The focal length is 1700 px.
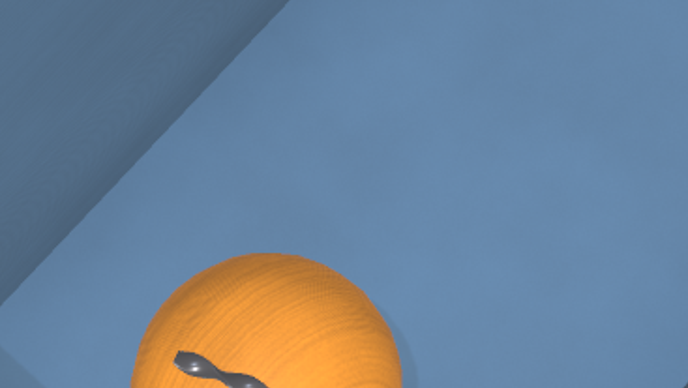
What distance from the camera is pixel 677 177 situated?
1.776 ft

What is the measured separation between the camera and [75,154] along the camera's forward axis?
1.614 feet

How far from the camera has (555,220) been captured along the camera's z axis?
538 mm

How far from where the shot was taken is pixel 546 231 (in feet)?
1.760

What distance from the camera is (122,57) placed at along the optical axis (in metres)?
0.469

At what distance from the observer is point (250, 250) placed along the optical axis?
0.535 meters

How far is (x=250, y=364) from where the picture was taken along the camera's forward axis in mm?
409

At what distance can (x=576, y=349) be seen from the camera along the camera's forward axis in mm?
526
